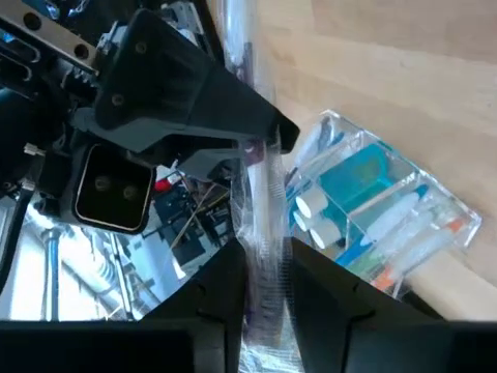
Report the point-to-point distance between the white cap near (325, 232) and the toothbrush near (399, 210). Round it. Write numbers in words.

Seven centimetres

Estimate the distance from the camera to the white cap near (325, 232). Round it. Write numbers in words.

Thirty-one centimetres

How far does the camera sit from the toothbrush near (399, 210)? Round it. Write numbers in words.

Twenty-seven centimetres

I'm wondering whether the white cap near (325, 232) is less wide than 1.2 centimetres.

No

